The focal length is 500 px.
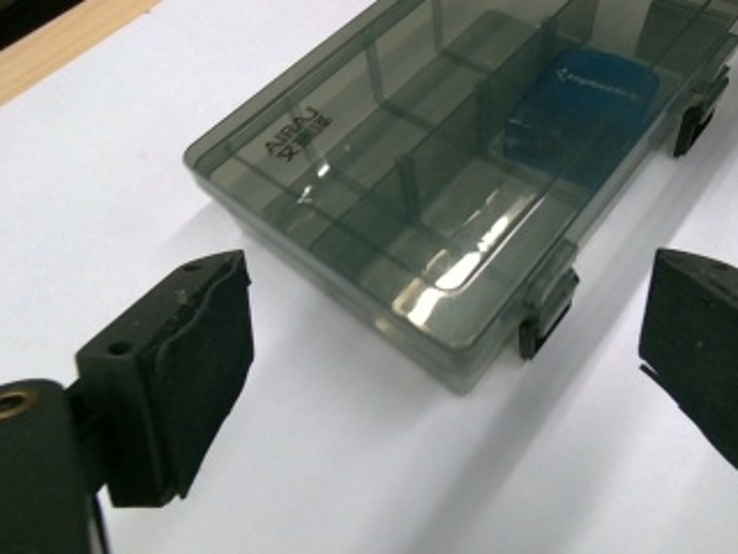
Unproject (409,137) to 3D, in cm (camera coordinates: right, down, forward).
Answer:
(2.0, -6.7, 24.0)

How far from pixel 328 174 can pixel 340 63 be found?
49 millimetres

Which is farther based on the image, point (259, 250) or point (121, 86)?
point (121, 86)

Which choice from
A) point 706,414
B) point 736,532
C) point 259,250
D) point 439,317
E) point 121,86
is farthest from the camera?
point 121,86

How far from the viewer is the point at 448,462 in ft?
0.534

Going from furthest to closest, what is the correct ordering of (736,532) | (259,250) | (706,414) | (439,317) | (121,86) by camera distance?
1. (121,86)
2. (259,250)
3. (439,317)
4. (736,532)
5. (706,414)

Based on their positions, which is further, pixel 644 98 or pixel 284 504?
pixel 644 98

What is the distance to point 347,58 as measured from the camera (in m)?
0.222

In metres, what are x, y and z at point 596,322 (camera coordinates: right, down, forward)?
(0.084, 0.017, 0.178)

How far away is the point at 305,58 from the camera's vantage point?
213mm

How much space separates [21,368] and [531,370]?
201mm

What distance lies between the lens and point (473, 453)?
0.163 m

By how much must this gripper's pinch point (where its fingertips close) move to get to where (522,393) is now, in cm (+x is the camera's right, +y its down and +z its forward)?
(3.3, 3.4, 5.9)

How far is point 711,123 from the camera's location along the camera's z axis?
21.5 centimetres

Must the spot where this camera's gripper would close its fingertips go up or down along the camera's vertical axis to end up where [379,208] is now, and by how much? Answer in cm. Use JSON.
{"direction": "up", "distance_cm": 3.5}

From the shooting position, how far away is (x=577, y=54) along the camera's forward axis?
21.8 cm

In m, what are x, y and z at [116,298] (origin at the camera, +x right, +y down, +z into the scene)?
(-0.107, 0.009, 0.222)

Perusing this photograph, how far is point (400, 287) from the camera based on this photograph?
19.9 centimetres

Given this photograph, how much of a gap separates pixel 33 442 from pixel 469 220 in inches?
6.88

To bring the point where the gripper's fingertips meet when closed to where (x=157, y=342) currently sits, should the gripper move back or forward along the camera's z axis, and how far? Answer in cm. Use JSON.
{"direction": "back", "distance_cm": 3.7}

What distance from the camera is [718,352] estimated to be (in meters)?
0.075

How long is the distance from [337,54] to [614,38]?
0.140 m

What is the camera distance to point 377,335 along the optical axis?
0.191 meters

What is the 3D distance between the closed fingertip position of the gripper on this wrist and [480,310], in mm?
80

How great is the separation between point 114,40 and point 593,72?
288mm

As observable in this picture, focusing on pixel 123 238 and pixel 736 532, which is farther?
pixel 123 238

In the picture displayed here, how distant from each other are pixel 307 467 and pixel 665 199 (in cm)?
17.6
